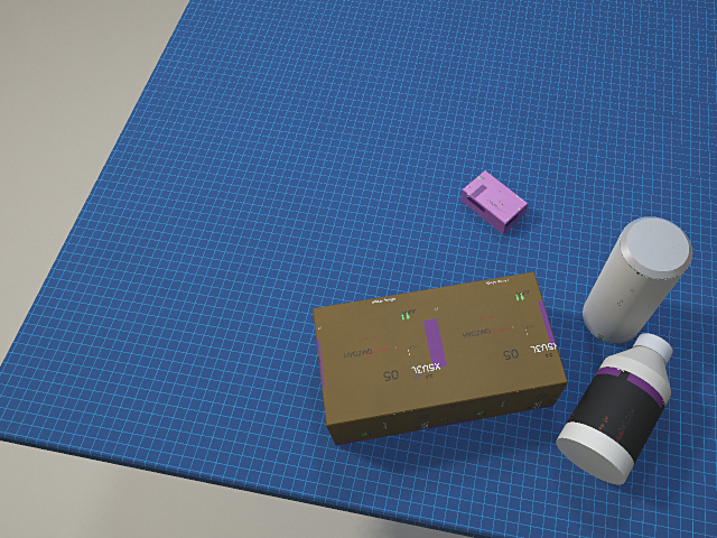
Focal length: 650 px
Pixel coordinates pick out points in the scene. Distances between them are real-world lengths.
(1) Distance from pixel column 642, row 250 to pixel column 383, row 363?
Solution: roughly 21.2 cm
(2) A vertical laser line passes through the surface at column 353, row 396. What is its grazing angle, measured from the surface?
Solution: roughly 90 deg
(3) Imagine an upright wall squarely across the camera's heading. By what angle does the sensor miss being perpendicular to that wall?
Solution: roughly 29 deg
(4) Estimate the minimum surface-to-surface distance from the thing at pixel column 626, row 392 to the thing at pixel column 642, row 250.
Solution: roughly 0.5 cm
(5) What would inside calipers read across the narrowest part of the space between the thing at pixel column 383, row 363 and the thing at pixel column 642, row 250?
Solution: roughly 4.8 cm
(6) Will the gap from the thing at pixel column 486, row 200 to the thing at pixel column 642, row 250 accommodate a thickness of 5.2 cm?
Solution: yes
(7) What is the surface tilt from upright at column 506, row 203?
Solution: roughly 90 deg
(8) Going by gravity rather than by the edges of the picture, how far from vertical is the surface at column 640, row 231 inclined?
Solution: roughly 90 deg
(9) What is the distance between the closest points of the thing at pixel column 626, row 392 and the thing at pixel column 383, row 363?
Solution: roughly 1.5 cm
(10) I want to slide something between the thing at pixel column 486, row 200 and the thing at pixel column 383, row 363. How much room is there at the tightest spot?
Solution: roughly 7.5 cm
